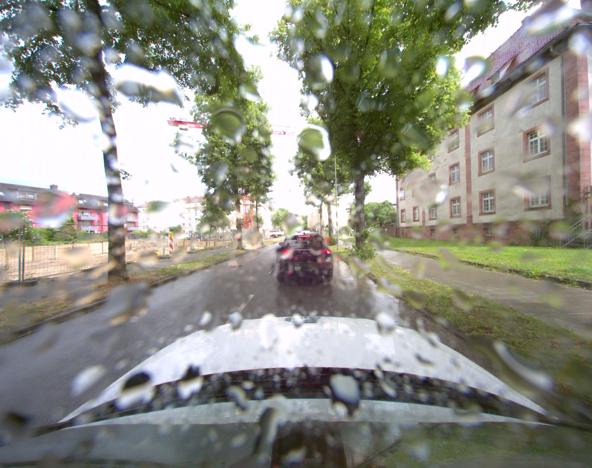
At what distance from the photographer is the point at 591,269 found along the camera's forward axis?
5.56 meters

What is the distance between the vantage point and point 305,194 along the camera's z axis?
3484cm

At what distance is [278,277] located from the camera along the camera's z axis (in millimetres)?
6545

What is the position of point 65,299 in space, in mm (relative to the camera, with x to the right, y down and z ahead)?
(-5481, 1549, 5168)

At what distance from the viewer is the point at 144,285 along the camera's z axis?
677 cm

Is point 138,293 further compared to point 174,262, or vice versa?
point 174,262

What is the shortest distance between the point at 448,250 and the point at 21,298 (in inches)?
653

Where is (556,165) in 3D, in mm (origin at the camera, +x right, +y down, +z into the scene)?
(15286, -3967, 13197)

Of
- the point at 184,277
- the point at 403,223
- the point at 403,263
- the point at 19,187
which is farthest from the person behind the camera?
the point at 19,187

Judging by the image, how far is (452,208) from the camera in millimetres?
22465

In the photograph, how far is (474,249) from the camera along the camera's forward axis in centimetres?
1146

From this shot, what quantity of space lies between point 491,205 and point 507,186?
356 cm

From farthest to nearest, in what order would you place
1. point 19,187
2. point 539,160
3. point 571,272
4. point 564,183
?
1. point 19,187
2. point 539,160
3. point 564,183
4. point 571,272

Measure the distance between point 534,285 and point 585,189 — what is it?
12.6 metres

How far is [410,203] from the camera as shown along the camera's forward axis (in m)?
31.0

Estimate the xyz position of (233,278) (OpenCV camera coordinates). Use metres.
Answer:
(-2.37, 1.61, 7.86)

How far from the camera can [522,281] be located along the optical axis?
573cm

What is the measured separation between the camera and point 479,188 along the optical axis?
746 inches

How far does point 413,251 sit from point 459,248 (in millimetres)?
2682

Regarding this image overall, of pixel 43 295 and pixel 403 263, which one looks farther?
pixel 403 263

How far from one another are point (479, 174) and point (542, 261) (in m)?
14.7

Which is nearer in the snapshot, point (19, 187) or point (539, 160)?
point (539, 160)

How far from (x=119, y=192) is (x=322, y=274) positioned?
6.42m
